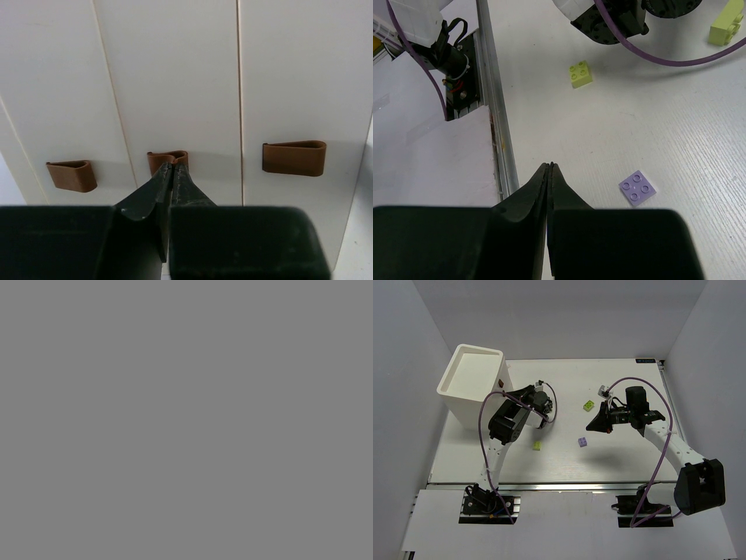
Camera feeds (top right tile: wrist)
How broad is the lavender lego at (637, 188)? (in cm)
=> 3.3 cm
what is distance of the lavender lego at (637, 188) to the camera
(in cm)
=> 27.5 cm
